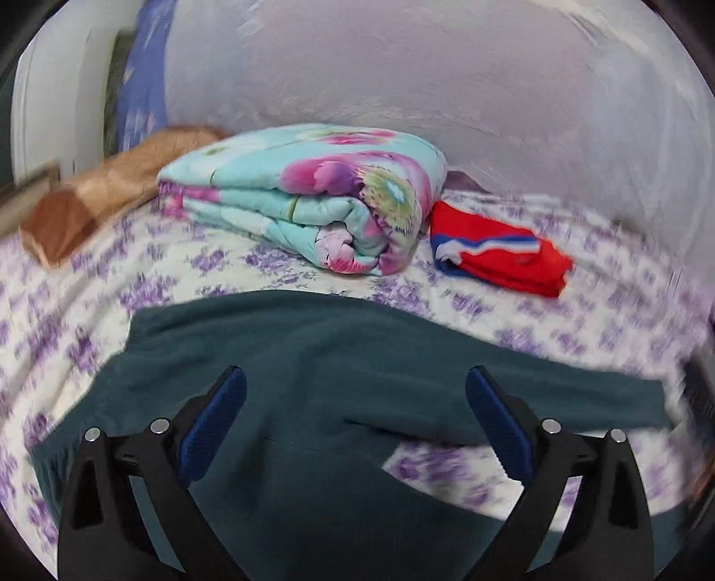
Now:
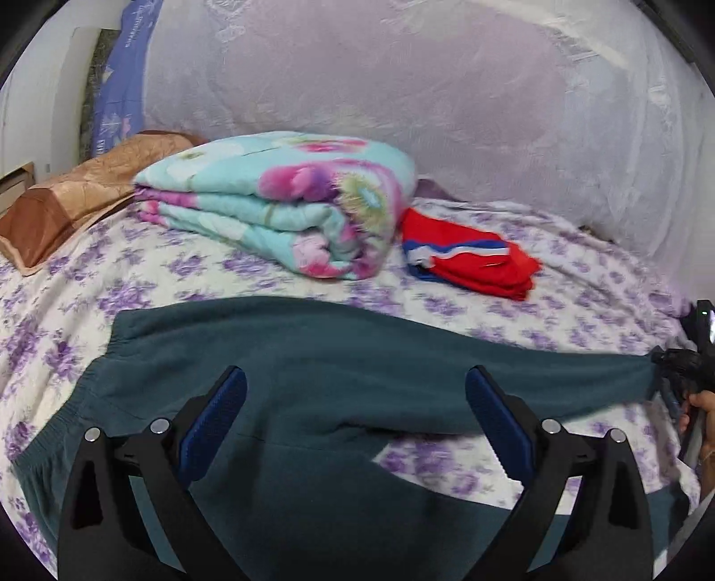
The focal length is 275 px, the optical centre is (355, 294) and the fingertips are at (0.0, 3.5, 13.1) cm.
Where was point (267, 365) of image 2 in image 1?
[280, 364]
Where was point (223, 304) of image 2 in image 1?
[240, 300]
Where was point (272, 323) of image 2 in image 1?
[289, 320]
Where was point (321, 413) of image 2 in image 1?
[330, 414]
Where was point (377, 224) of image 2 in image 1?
[403, 218]
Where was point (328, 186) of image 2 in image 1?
[351, 180]
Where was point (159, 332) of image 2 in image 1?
[176, 328]
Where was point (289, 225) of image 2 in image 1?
[312, 219]
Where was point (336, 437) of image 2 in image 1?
[345, 439]
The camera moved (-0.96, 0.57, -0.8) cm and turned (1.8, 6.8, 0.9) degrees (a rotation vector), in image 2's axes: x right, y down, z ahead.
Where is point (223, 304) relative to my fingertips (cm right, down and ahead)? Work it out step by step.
In image 1: (240, 300)
Lens distortion: too large to triangulate
Estimated depth ~ 21.1 cm
Right of the camera ~ -11.0 cm
Down from the camera ~ 0.9 cm
From the fingertips = (right, down, depth) - fingertips = (-11.0, 0.9, 21.1) - (0.0, 3.5, 13.1) = (-11.0, -2.6, 8.0) cm
Between the fingers? no
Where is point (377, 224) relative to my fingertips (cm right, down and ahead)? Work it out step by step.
In image 1: (403, 218)
Lens distortion: small
Corrected for the turn = (403, 218) rotated by (-1.8, -6.8, -0.9) degrees = (369, 228)
Parallax in x = 369 - 377 = -8 px, too small to triangulate
Estimated depth ~ 29.8 cm
Right of the camera ~ 2.5 cm
Down from the camera ~ -7.7 cm
From the fingertips = (right, down, depth) - fingertips = (2.5, -7.7, 29.8) - (0.0, 3.5, 13.1) = (2.5, -11.2, 16.7) cm
Between the fingers? no
